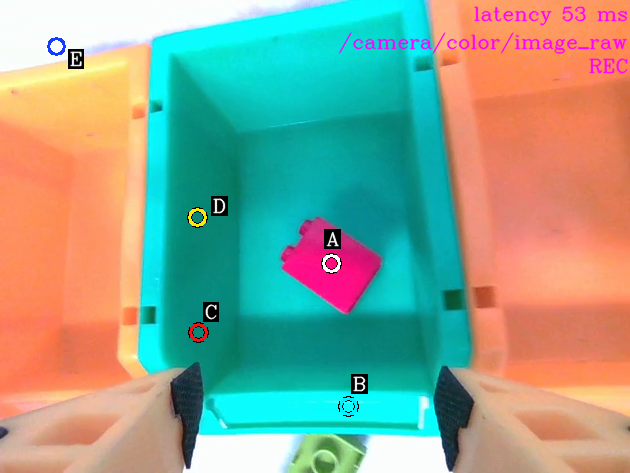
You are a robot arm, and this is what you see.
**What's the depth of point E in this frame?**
Roughly 11.5 inches.

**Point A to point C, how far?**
2.7 inches or so.

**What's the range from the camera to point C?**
It's 6.9 inches away.

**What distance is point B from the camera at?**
Approximately 6.5 inches.

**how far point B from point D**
About 4.3 inches.

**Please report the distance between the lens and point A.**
I'd say 7.0 inches.

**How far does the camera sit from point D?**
7.2 inches, roughly.

